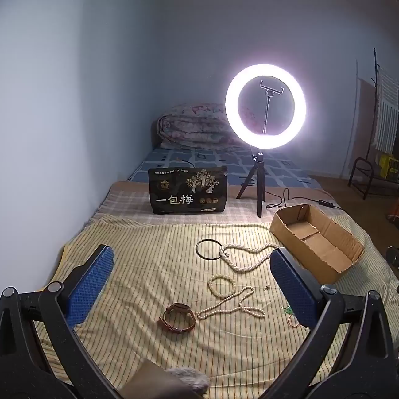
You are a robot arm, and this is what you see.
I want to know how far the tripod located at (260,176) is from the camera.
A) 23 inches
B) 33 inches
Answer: A) 23 inches
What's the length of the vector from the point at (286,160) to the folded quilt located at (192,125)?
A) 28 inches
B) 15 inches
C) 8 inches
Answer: A) 28 inches
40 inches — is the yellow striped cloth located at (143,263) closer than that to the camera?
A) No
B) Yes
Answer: B) Yes
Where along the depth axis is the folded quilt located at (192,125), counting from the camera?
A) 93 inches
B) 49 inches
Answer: B) 49 inches
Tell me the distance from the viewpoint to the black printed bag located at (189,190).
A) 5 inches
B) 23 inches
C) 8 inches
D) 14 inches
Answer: B) 23 inches
